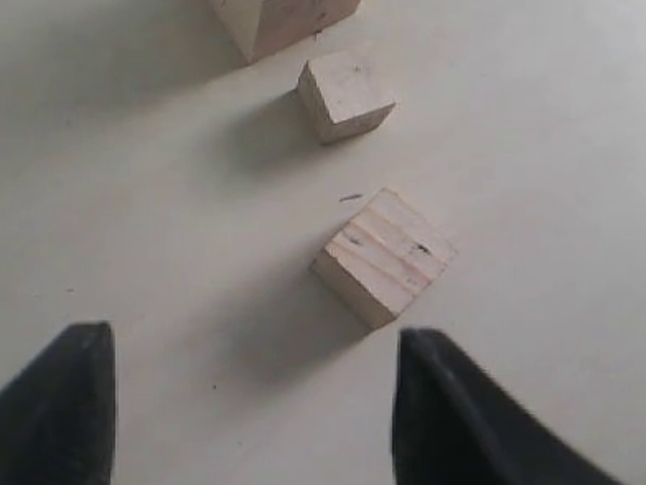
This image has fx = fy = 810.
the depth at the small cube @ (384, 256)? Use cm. 40.3
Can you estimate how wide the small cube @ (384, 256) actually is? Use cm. 6.0
